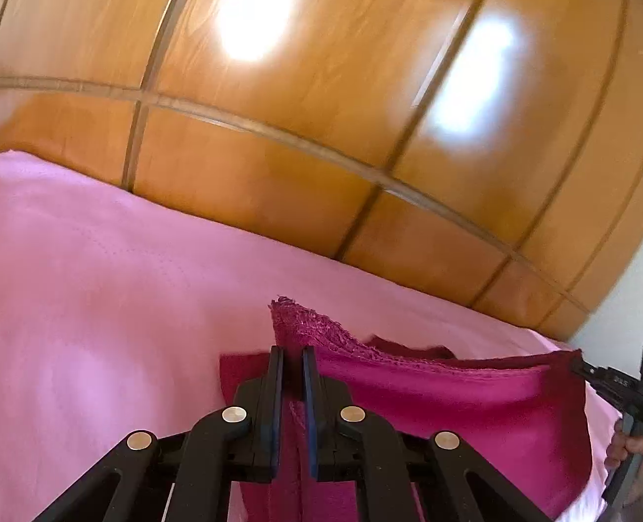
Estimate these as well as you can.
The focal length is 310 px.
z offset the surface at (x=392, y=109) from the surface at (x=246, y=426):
0.341 meters
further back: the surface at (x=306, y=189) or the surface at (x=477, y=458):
The surface at (x=306, y=189)
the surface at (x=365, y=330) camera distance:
0.391 meters
